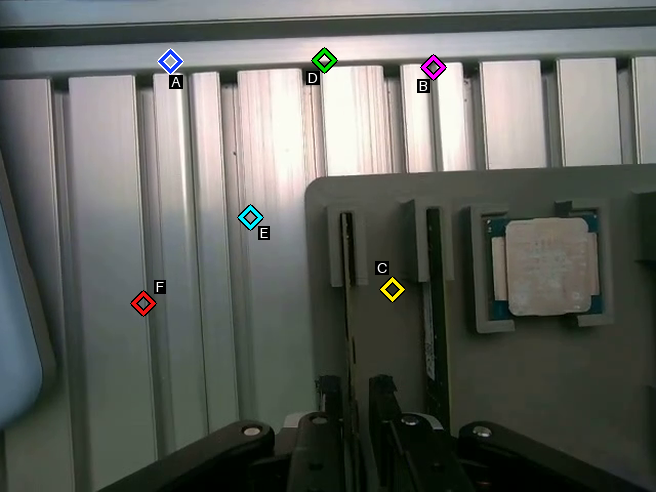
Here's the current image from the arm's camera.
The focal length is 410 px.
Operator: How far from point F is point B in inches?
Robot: roughly 7.2 in
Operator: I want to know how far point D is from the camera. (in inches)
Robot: roughly 7.8 in
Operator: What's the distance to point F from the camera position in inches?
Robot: roughly 7.5 in
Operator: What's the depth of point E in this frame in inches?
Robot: roughly 7.7 in
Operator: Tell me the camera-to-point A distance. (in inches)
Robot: roughly 7.6 in
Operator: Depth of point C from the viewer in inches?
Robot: roughly 7.4 in
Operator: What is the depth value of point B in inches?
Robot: roughly 7.9 in
